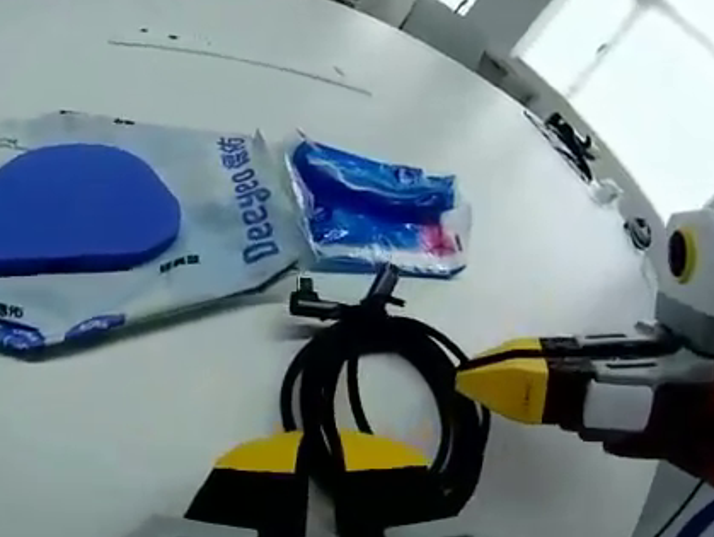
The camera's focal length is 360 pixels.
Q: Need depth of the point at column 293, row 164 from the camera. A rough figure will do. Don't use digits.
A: One hundred eighty-seven millimetres.
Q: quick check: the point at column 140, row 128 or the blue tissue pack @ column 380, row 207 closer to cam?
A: The point at column 140, row 128.
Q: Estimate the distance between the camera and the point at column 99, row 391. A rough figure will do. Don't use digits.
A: One hundred one millimetres.
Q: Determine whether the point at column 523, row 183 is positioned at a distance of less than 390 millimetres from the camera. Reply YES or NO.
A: NO.
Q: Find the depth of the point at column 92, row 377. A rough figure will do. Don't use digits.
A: One hundred two millimetres.
